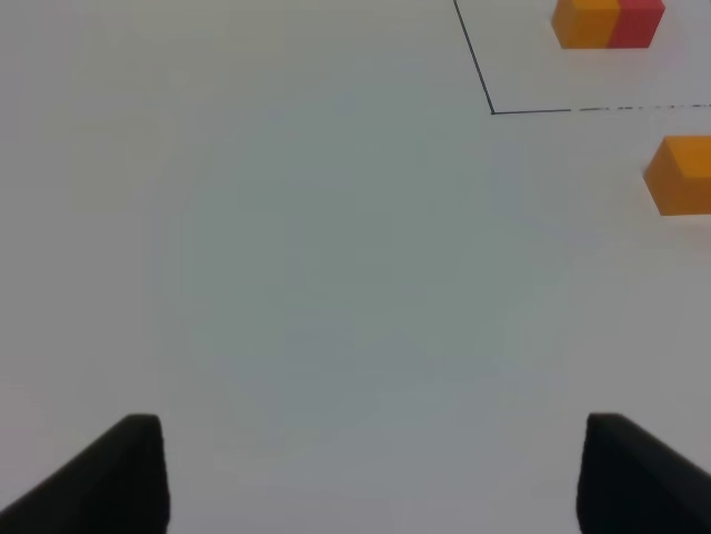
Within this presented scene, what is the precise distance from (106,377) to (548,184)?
1.024 ft

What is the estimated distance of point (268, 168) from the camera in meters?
0.48

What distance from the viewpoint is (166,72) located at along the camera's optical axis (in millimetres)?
540

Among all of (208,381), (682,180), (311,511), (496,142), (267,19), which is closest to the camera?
(311,511)

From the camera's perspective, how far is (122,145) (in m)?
0.49

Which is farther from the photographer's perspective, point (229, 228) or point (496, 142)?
point (496, 142)

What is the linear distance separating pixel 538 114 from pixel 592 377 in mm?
225

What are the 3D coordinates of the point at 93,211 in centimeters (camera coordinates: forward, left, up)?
(44.9, 17.2, 3.4)

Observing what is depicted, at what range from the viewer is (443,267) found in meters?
0.43

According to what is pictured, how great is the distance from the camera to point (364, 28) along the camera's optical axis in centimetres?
58.1

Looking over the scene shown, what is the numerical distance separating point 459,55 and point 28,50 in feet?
1.15

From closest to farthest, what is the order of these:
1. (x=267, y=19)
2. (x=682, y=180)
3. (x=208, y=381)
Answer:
1. (x=208, y=381)
2. (x=682, y=180)
3. (x=267, y=19)

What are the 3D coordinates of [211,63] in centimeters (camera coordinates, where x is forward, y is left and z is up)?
(54.7, 11.5, 16.1)

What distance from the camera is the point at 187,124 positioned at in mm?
504

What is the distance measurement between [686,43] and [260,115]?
1.198 feet

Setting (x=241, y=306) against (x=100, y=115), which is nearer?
(x=241, y=306)

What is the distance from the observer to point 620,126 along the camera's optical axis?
0.51 m

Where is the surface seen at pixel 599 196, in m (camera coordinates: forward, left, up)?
(0.466, -0.168, 0.046)

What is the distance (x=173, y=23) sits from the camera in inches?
22.79

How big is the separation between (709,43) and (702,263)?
24.8 centimetres

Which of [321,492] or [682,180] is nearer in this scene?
[321,492]

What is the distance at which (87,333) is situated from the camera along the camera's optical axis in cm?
39.2

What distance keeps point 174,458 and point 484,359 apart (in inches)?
6.94
